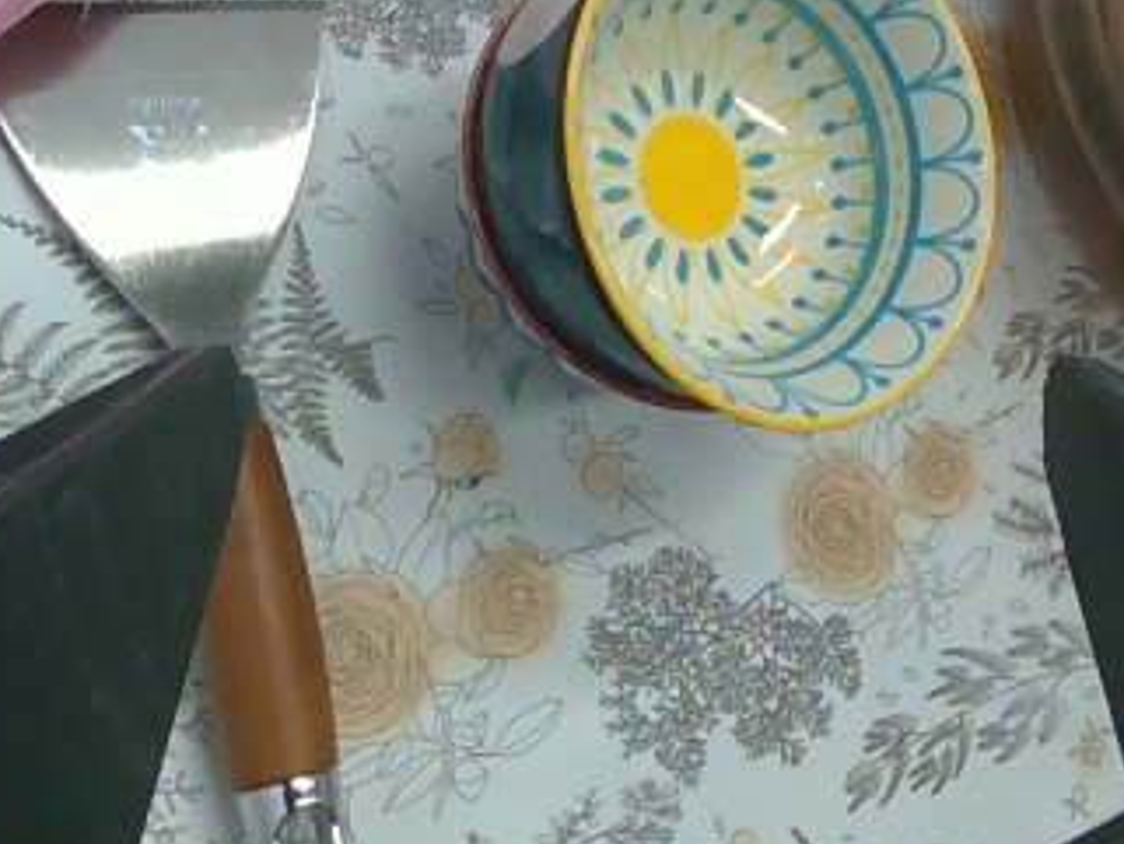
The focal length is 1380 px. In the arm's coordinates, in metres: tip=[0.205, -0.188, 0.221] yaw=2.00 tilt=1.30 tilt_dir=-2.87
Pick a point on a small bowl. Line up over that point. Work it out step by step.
Small bowl: pixel (775, 120)
Where the gripper would land: (200, 585)
Offset right in the picture ≈ 0.115 m
Offset up in the picture ≈ 0.118 m
Picture right, in the arm's axes = (cos(yaw), sin(yaw)) = (cos(2.00), sin(2.00)) = (-0.416, 0.909)
Picture up, in the arm's axes = (-sin(yaw), cos(yaw)) = (-0.909, -0.416)
Move = offset right × picture right + offset up × picture up = 0.115 × (-0.416, 0.909) + 0.118 × (-0.909, -0.416) = (-0.155, 0.055) m
New position = tip + move = (0.205, -0.188) + (-0.155, 0.055) = (0.050, -0.133) m
Length of the move = √((-0.155)² + 0.055²) = 0.164 m
Lined up before moving (within 0.02 m)? 0.164 ≥ 0.02, so no
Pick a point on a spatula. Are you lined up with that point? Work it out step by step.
Spatula: pixel (155, 120)
Where the gripper would land: (200, 585)
Offset right in the picture ≈ -0.026 m
Offset up in the picture ≈ 0.107 m
Picture right, in the arm's axes = (cos(yaw), sin(yaw)) = (cos(2.00), sin(2.00)) = (-0.416, 0.909)
Picture up, in the arm's axes = (-sin(yaw), cos(yaw)) = (-0.909, -0.416)
Move = offset right × picture right + offset up × picture up = -0.026 × (-0.416, 0.909) + 0.107 × (-0.909, -0.416) = (-0.086, -0.068) m
New position = tip + move = (0.205, -0.188) + (-0.086, -0.068) = (0.119, -0.256) m
Length of the move = √((-0.086)² + (-0.068)²) = 0.110 m
Lined up (within 0.02 m)? 0.110 ≥ 0.02, so no
